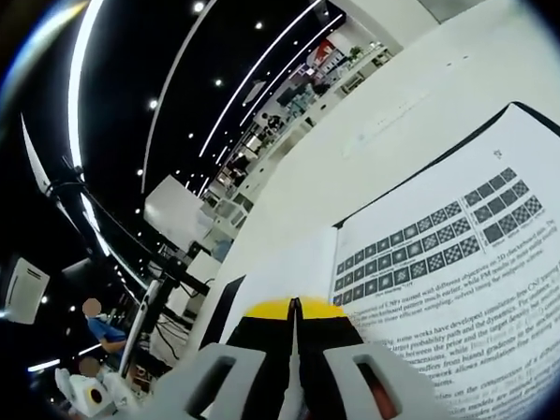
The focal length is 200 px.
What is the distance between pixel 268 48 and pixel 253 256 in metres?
5.186

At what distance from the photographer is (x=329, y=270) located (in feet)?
0.479

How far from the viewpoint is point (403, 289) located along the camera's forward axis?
81 millimetres

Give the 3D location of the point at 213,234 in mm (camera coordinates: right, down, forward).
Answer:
(-1361, 488, 3836)

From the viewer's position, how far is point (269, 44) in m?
3.518

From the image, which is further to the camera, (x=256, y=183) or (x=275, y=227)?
(x=256, y=183)

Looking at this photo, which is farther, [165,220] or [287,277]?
[165,220]

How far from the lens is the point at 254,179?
2660 mm

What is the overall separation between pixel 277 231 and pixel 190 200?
4529 millimetres

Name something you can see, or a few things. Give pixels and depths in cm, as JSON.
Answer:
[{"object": "printed page", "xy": [451, 265], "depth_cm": 6.4}]

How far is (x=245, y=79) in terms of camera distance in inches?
163.04

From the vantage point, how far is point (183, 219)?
13.115 ft

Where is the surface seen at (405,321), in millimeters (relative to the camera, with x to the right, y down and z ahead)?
(58, 52, 68)

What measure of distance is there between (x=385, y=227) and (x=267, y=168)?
247.0 cm

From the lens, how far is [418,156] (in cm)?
14.3

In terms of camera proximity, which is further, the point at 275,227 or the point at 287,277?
the point at 275,227

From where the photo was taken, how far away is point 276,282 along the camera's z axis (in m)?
0.211

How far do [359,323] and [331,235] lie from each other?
0.097m
